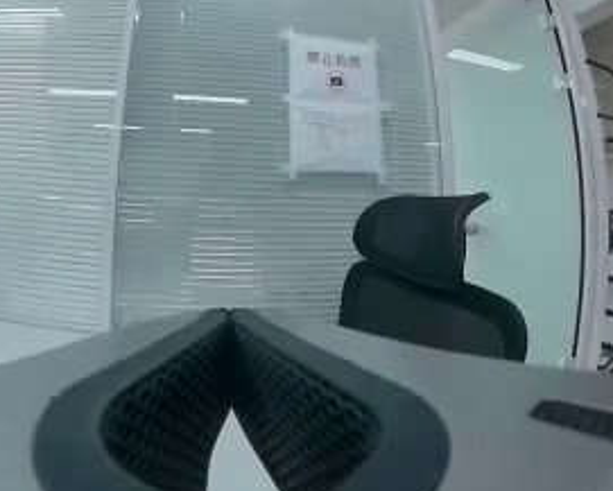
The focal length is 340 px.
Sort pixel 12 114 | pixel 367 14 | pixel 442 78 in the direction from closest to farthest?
pixel 12 114 → pixel 367 14 → pixel 442 78

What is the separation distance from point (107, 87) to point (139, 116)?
0.459ft

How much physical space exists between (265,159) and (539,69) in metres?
1.453

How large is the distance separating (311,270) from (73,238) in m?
0.715

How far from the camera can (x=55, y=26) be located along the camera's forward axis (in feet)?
2.380

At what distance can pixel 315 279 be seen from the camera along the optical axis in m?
1.095

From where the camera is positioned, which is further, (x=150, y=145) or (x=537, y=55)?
(x=537, y=55)

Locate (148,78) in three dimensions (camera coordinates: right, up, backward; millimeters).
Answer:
(-464, 484, -849)

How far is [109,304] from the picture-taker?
90.4 cm

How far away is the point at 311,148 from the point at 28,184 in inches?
34.40

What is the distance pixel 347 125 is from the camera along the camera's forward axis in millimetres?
1056

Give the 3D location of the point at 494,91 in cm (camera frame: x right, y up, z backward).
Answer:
(83.2, 60.0, -132.0)

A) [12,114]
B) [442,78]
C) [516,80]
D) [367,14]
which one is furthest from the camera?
[516,80]

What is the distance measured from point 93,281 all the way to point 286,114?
769 millimetres

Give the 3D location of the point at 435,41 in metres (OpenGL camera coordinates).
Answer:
(0.524, 0.730, -1.135)

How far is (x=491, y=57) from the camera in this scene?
1.303m

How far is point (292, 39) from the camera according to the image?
38.03 inches

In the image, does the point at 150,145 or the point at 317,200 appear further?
the point at 317,200

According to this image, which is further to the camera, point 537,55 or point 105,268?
point 537,55

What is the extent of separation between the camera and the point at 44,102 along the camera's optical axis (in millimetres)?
761

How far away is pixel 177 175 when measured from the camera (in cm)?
92.3

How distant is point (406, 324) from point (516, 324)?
0.243 meters

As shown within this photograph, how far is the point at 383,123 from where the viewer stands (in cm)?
110.6
